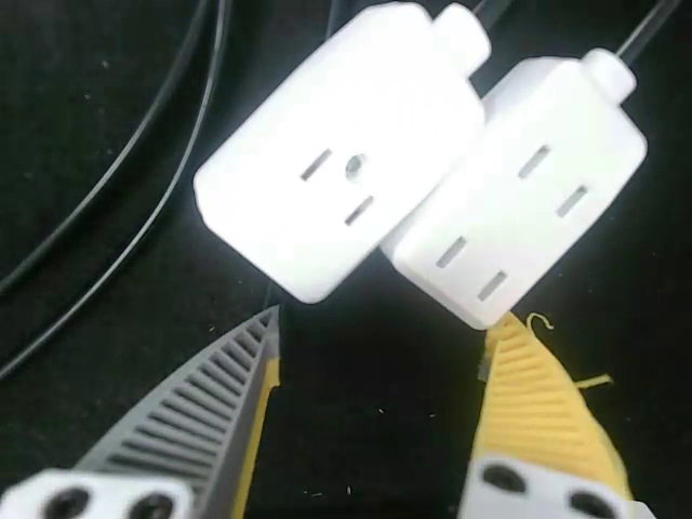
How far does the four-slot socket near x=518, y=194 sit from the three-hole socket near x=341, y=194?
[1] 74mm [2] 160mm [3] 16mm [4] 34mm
[4]
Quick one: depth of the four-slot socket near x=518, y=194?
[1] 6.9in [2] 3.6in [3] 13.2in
[2]
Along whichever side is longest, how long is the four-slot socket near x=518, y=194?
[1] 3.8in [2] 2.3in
[2]
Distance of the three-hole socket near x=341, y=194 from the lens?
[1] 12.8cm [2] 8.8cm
[2]
